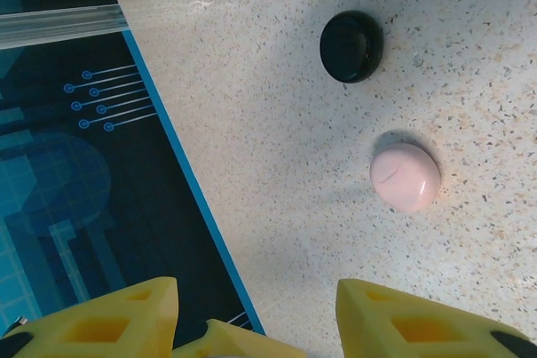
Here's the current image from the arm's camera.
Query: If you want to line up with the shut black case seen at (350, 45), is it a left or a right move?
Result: right
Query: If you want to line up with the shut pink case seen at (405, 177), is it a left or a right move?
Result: right
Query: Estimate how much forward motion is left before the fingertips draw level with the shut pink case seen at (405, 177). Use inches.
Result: 5.5 inches
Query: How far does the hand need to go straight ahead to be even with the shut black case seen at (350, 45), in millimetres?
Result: 179 millimetres
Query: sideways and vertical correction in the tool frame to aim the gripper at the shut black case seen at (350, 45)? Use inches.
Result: right: 2.5 inches / up: 1.6 inches
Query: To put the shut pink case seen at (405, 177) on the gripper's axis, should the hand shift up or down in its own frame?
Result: down
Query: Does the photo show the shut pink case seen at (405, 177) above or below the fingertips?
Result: above
